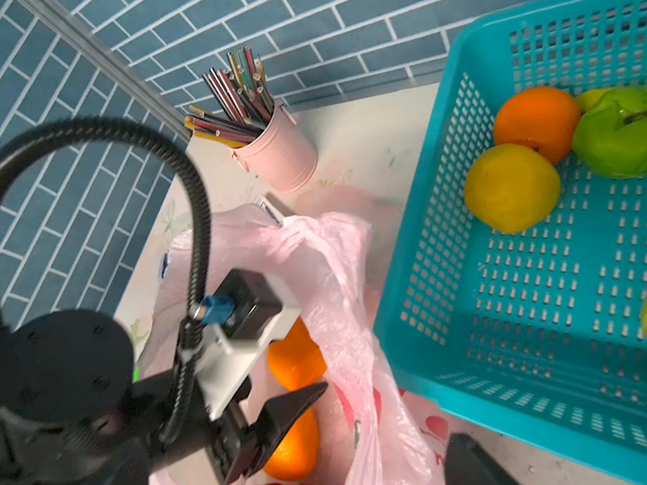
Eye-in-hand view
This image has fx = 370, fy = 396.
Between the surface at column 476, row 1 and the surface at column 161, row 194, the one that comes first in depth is the surface at column 476, row 1.
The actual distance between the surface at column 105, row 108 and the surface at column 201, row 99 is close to 201 mm.
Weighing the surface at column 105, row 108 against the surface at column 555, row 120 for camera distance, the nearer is the surface at column 555, row 120.
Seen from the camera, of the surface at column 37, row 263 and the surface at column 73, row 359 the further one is the surface at column 37, row 263.
